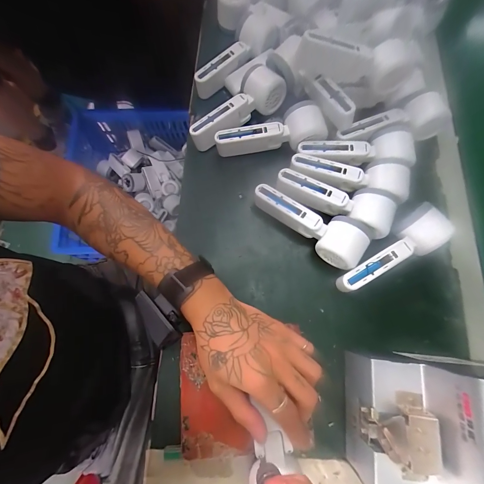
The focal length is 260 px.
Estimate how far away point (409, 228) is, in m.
0.320
